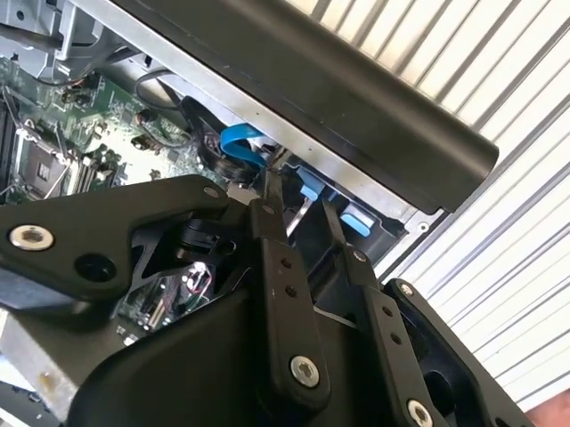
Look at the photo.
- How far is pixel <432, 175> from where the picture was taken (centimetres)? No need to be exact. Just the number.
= 15
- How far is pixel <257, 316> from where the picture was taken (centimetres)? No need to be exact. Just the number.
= 8
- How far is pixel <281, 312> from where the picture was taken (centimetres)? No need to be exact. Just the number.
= 8
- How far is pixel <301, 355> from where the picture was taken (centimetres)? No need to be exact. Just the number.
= 7
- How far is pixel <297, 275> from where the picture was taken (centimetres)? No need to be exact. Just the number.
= 9
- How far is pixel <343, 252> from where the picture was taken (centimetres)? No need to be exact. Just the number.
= 12
